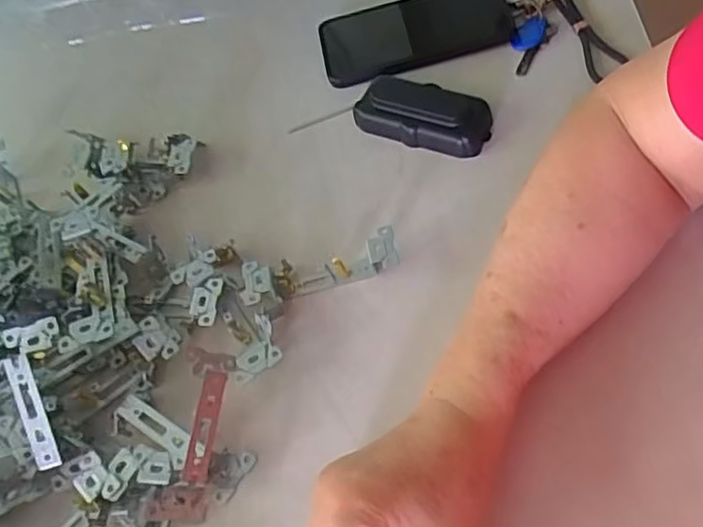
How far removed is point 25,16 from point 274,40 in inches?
7.20

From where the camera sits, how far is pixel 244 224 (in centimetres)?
47.0

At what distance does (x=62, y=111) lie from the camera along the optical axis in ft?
1.895

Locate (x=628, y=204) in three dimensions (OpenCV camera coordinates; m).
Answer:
(0.166, -0.036, 0.338)

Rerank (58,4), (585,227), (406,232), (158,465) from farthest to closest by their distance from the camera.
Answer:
(58,4) → (406,232) → (158,465) → (585,227)

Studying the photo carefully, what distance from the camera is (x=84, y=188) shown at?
520mm

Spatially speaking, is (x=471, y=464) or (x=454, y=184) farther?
(x=454, y=184)

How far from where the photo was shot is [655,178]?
0.350 metres

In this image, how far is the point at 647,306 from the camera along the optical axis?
355 mm

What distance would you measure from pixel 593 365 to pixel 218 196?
0.308m

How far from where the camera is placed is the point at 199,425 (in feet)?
1.255

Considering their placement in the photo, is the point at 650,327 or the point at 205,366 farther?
the point at 205,366

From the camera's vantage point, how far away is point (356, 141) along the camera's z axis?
49.8 centimetres

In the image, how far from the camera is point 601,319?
1.162 ft

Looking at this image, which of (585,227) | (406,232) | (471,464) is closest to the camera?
(471,464)

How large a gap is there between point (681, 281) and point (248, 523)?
31.0cm

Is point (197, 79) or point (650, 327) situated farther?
point (197, 79)

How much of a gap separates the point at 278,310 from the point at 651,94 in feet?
0.913

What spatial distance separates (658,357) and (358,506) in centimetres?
20.2

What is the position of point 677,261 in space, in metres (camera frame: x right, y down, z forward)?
(0.215, -0.002, 0.366)

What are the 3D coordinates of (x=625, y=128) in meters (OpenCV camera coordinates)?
(0.165, -0.082, 0.341)

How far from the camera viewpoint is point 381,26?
58.1 centimetres

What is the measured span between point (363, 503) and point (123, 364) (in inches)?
9.30
